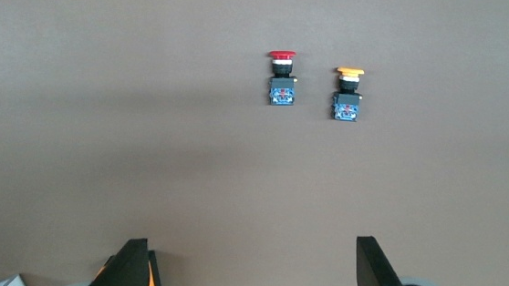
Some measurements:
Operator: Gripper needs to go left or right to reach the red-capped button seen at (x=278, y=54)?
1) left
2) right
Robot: 2)
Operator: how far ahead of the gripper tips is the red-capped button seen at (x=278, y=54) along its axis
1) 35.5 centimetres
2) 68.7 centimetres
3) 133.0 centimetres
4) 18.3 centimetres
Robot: 1)
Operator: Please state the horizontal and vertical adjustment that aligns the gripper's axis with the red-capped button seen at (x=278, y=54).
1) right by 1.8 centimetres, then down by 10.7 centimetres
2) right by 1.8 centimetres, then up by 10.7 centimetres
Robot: 2)
